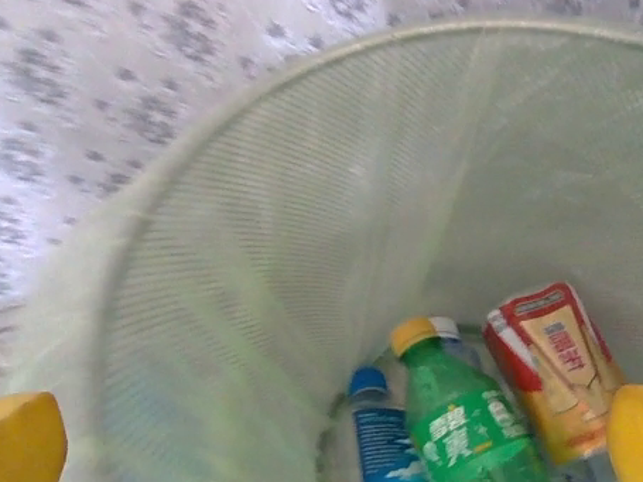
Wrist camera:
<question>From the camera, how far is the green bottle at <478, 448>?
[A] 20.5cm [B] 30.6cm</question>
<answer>[B] 30.6cm</answer>
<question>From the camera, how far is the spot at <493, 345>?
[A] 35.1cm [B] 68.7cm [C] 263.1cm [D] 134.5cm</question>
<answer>[A] 35.1cm</answer>
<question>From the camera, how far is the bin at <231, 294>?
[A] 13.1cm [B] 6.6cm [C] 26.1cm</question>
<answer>[C] 26.1cm</answer>
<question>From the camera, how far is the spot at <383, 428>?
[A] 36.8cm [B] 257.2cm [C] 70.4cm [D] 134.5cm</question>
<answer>[A] 36.8cm</answer>
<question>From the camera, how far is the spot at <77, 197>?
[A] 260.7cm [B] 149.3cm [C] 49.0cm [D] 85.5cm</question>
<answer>[C] 49.0cm</answer>
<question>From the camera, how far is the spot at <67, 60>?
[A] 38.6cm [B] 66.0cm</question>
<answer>[A] 38.6cm</answer>
